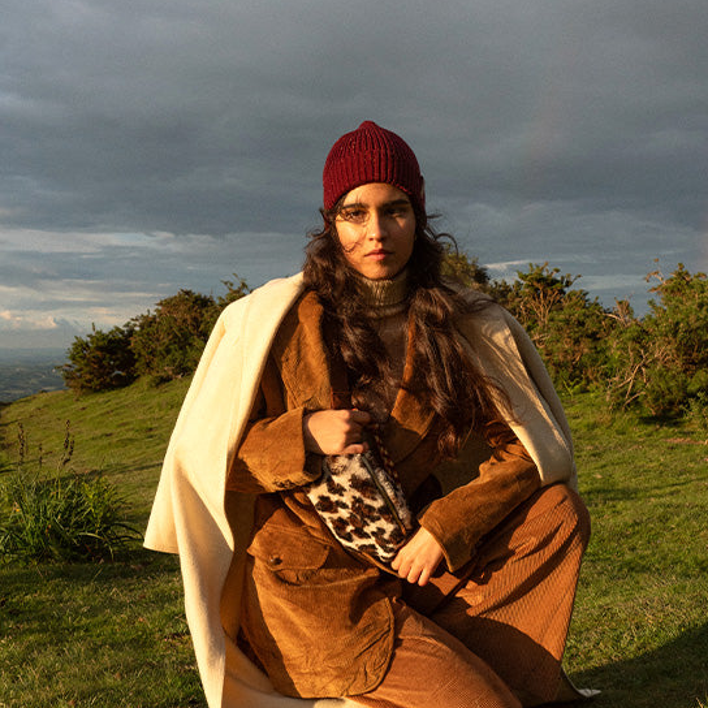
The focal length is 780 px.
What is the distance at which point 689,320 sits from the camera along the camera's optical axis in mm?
12907

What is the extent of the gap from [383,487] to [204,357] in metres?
0.86

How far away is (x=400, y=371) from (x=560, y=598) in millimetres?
995

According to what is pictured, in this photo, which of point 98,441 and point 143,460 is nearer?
point 143,460

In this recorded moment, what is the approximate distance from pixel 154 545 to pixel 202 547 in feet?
0.80

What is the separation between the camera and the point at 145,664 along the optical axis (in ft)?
13.6

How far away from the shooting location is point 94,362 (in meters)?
29.5

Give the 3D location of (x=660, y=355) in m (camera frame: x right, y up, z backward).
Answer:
(5.23, -0.03, -13.14)

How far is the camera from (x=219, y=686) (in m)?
2.69

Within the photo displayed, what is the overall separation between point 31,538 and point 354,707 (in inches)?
202

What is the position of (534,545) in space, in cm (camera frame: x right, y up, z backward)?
(64, -68, -278)

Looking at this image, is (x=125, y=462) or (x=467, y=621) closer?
(x=467, y=621)

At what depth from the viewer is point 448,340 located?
2864mm

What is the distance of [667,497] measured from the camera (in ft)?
30.2

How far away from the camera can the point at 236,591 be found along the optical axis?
9.67 feet

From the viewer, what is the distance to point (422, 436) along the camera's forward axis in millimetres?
2784

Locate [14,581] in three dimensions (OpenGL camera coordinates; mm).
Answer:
(-2672, -1793, -6368)

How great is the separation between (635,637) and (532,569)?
1.82m

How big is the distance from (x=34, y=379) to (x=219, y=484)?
78899 mm

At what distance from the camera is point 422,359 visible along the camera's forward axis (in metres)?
2.83

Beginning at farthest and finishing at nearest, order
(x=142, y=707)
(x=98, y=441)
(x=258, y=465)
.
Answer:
(x=98, y=441) > (x=142, y=707) > (x=258, y=465)

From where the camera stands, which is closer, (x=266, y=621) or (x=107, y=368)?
(x=266, y=621)

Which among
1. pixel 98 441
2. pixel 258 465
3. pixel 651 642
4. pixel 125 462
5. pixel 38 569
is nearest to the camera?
pixel 258 465
